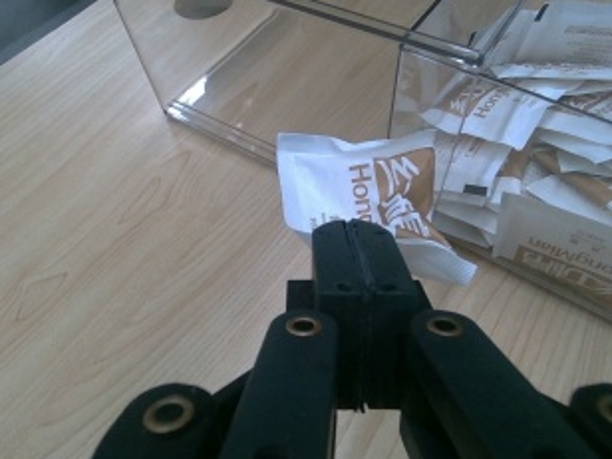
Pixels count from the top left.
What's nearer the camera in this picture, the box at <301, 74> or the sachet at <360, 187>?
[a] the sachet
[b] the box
a
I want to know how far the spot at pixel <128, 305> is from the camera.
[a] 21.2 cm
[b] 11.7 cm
a
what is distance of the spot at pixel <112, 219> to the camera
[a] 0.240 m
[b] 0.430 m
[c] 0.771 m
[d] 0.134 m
a
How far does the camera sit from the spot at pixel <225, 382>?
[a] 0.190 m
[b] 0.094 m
a
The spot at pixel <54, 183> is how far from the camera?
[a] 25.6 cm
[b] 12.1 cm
a
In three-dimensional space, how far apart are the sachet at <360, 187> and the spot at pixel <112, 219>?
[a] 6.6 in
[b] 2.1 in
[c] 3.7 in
a
